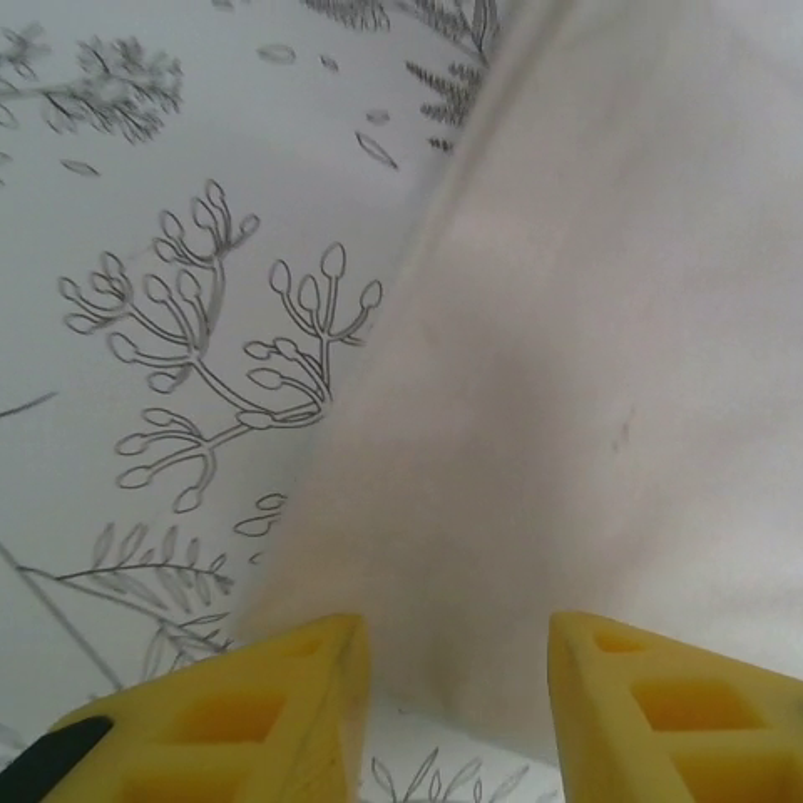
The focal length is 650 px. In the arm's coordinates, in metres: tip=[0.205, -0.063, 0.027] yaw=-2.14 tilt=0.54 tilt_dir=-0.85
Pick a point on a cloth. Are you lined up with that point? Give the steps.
Cloth: pixel (663, 393)
Spot straight below the gripper: (441, 609)
Error right in the picture ≈ 0.041 m
Error up in the picture ≈ 0.037 m
Picture right, in the arm's axes = (cos(yaw), sin(yaw)) = (cos(-2.14), sin(-2.14)) = (-0.539, -0.842)
Picture up, in the arm's axes = (-sin(yaw), cos(yaw)) = (0.842, -0.539)
Move = error right * picture right + error up * picture up = 0.041 * (-0.539, -0.842) + 0.037 * (0.842, -0.539) = (0.009, -0.054) m
Target = tip + move = (0.205, -0.063) + (0.009, -0.054) = (0.214, -0.117) m
Length of the move = sqrt(0.009^2 + (-0.054)^2) = 0.055 m
Lined up (within 0.02 m)? 0.055 >= 0.02, so no
